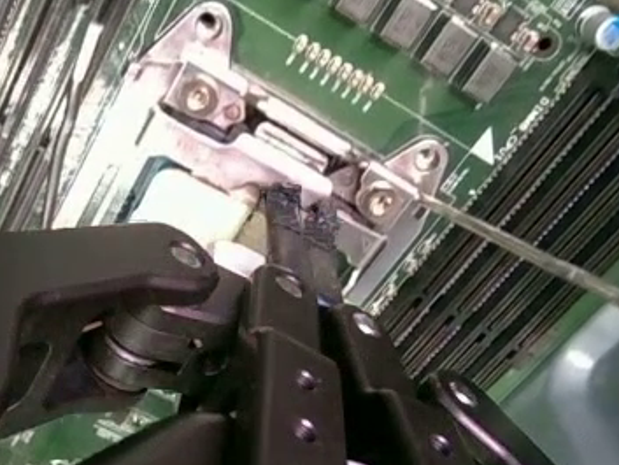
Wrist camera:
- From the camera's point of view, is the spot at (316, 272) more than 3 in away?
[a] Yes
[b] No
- a
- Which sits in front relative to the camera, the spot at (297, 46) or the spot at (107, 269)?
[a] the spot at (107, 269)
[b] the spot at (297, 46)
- a
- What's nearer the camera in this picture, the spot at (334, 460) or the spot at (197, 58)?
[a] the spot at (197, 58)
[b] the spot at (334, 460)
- b
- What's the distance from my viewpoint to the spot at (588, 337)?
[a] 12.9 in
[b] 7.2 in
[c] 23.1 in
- b
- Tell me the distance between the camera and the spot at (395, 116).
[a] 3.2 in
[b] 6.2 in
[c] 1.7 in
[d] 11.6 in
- b
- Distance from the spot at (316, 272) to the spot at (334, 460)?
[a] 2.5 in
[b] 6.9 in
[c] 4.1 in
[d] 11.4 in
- a
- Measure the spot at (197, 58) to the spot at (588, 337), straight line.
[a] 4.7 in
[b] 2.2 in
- a
